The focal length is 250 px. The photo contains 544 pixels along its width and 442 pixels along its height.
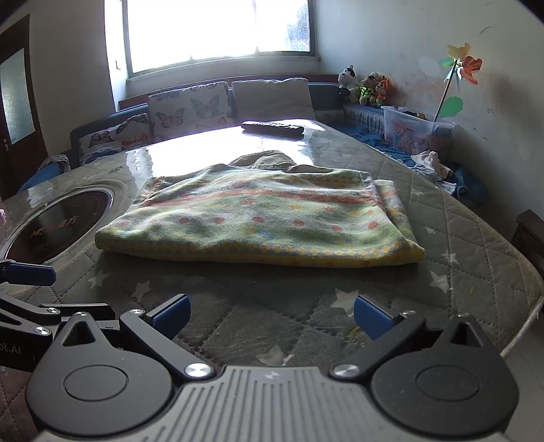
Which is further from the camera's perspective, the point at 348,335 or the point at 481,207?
the point at 481,207

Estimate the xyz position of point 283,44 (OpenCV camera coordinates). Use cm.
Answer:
(13.4, -216.8, 226.7)

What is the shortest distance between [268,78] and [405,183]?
230.4 cm

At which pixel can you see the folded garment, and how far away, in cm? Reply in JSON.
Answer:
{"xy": [258, 217], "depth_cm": 22.5}

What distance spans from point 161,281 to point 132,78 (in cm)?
272.2

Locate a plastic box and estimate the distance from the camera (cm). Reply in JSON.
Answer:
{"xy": [414, 131], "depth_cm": 118.1}

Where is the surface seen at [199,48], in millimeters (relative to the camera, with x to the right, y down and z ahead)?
(-775, -1998, 2062)

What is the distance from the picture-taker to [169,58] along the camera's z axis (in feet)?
6.661

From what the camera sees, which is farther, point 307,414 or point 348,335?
point 348,335

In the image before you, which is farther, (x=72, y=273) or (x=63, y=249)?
(x=63, y=249)

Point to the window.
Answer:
(217, 31)

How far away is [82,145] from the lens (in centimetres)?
144.2

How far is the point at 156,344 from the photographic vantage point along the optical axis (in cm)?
6.5

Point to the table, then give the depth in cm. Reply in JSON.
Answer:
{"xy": [476, 245], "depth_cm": 21.1}

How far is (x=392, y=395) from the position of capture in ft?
0.140

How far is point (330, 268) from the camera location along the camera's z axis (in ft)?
0.659

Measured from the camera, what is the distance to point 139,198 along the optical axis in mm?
282

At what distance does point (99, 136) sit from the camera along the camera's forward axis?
1.465m

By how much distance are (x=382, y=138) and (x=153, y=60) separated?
7.822 ft

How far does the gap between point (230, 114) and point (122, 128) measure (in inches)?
32.49

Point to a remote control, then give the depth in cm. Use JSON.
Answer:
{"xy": [272, 129], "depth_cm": 56.0}

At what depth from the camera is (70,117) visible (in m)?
1.429
